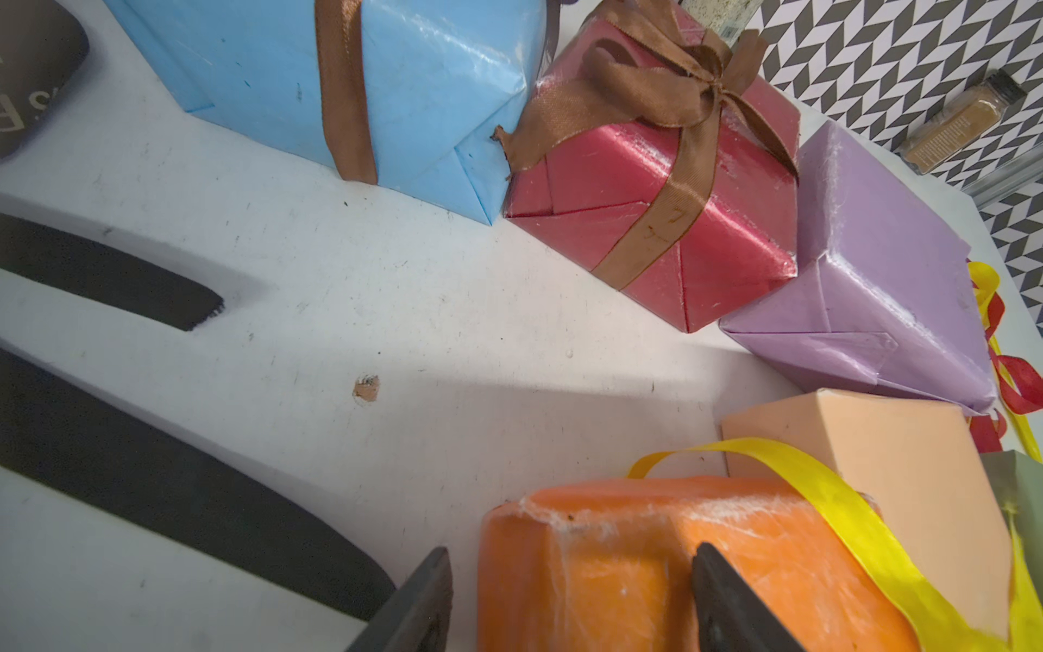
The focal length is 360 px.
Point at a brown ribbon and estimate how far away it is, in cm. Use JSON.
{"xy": [334, 39], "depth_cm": 12.5}
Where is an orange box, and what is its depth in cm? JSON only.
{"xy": [896, 446], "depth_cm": 17.7}
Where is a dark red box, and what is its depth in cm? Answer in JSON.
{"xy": [577, 200], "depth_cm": 17.5}
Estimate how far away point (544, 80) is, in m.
0.143
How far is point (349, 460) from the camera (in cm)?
14.1
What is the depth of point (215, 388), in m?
0.134
